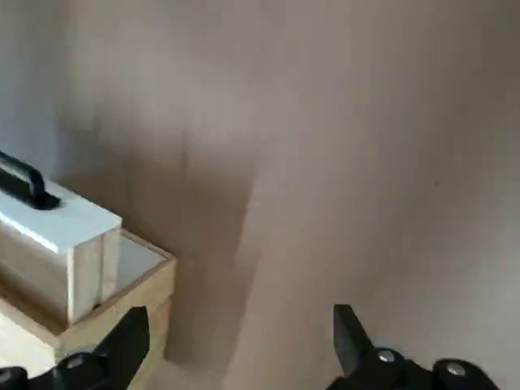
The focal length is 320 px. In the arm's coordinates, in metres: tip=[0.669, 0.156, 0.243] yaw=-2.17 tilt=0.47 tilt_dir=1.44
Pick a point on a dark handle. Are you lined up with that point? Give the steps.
Dark handle: pixel (29, 191)
Going straight down, the gripper lands at: (339, 184)
Gap right in the picture ≈ -0.319 m
Gap up in the picture ≈ -0.003 m
Picture right, in the arm's axes = (cos(yaw), sin(yaw)) = (cos(-2.17), sin(-2.17)) = (-0.564, -0.826)
Picture up, in the arm's axes = (-sin(yaw), cos(yaw)) = (0.826, -0.564)
Move = gap right × picture right + gap up × picture up = -0.319 × (-0.564, -0.826) + (-0.003) × (0.826, -0.564) = (0.177, 0.265) m
Goal = tip + move = (0.669, 0.156) + (0.177, 0.265) = (0.846, 0.421) m
Distance to move = √(0.177² + 0.265²) = 0.319 m
Lined up (within 0.02 m)? 0.319 ≥ 0.02, so no
